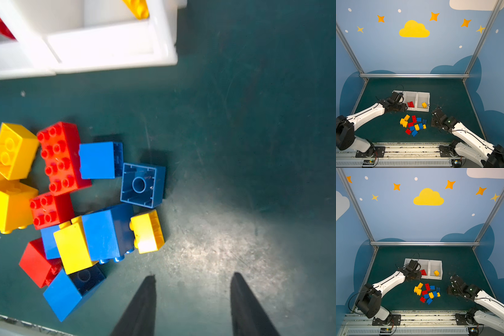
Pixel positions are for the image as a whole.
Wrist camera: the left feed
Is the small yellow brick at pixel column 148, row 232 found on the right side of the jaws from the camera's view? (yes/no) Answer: No.
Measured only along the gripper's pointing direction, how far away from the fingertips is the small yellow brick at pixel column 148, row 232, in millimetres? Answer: 79 mm or so.
